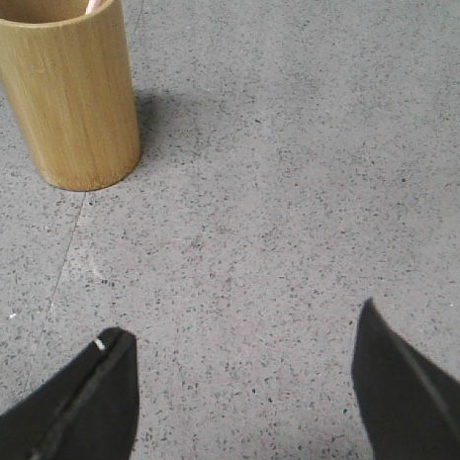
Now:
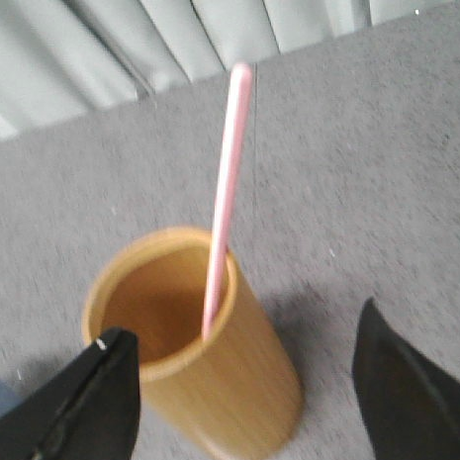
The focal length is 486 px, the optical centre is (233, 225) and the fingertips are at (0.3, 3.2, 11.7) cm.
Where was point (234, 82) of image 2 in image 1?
out of view
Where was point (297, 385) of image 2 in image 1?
[137, 140]
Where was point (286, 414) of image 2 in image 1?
[123, 151]
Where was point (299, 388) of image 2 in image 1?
[138, 144]
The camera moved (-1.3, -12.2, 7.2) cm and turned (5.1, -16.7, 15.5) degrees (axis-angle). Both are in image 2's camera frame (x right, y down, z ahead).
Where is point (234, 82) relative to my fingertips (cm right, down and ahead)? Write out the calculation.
Match in image 1: out of view, so can't triangulate
Depth by eye: about 18.3 cm
Right of the camera = (x - centre x) * depth / focal length = (234 - 233) * 18.3 / 486 = 0.0 cm
Down from the camera = (y - centre y) * depth / focal length = (82 - 225) * 18.3 / 486 = -5.4 cm
From the fingertips = (right, down, depth) - fingertips = (0.0, -5.4, 18.3) - (0.3, 3.2, 11.7) = (-0.3, -8.6, 6.6) cm
Between the fingers? no
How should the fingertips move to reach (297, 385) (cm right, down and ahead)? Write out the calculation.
Match in image 1: (137, 140)
Lens distortion: small
Without the rotation = (137, 140) rotated by (-5.1, 16.7, -15.5) degrees = (266, 194)
Shift in y = 194 - 385 = -191 px
Pixels from centre = 194 - 225 = -31 px
Depth = (focal length * move down - pixels from centre * move ahead) / shift = (486 * (-12.2) - (-31) * 7.2) / (-191) = (-5929.2 - (-223.2)) / (-191) = -5706 / (-191) = 29.9 cm
Right of the camera = (x - centre x) * depth / focal length = (297 - 233) * 29.9 / 486 = 3.9 cm
Down from the camera = (y - centre y) * depth / focal length = (385 - 225) * 29.9 / 486 = 9.8 cm
From the fingertips = (right, down, depth) - fingertips = (3.9, 9.8, 29.9) - (0.3, 3.2, 11.7) = (3.6, 6.6, 18.2) cm
Between the fingers? no
